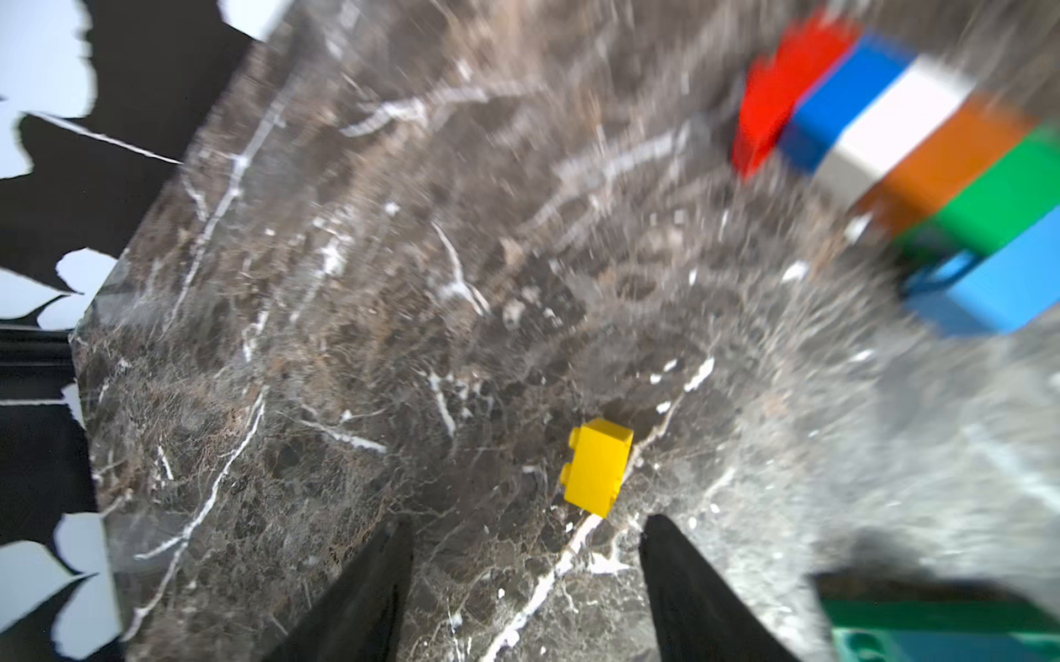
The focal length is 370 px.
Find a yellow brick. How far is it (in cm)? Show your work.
Location: (596, 467)
Endpoints: (572, 460), (624, 474)
Apparent size = sqrt((624 - 572)**2 + (474 - 460)**2) = 54 px
Physical size ~ 2.3 cm
Distance = focal length * physical size / apparent size = 370 * 2.3 / 54 = 15.8 cm
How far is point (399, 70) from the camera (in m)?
0.278
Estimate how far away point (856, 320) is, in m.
0.154
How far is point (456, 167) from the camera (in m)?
0.247
